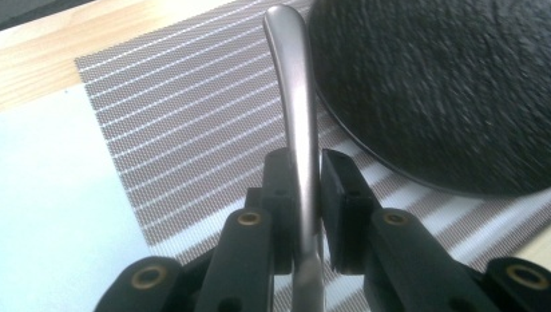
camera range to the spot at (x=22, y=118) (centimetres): 19.1
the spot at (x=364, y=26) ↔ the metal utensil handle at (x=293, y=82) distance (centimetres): 15.2
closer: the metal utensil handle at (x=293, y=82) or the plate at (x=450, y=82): metal utensil handle
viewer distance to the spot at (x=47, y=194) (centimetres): 17.4
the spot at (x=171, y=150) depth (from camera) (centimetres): 18.7
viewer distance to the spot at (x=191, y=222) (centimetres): 17.1
